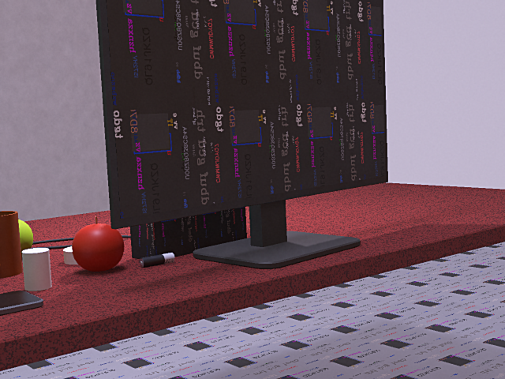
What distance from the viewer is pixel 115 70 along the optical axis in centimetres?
86.2

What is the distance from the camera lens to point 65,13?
4581mm

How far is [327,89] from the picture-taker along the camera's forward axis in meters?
1.152

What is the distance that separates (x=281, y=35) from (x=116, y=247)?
39.2 cm

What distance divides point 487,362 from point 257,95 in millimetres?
1612

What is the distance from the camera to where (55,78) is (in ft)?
14.900

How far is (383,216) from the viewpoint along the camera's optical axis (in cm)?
139.1

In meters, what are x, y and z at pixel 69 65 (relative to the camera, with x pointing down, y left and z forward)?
(-0.796, 1.175, 4.611)

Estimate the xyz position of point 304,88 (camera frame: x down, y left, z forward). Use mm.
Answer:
(-155, -81, 1112)

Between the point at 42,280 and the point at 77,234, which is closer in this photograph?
the point at 42,280

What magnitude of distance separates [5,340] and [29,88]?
3950 millimetres

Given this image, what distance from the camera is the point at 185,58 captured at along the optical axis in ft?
3.078

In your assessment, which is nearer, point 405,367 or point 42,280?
point 42,280

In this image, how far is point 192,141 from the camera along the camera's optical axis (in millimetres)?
952

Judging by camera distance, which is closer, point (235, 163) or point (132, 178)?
point (132, 178)

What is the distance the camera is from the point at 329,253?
104.1cm

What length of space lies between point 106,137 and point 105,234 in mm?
170
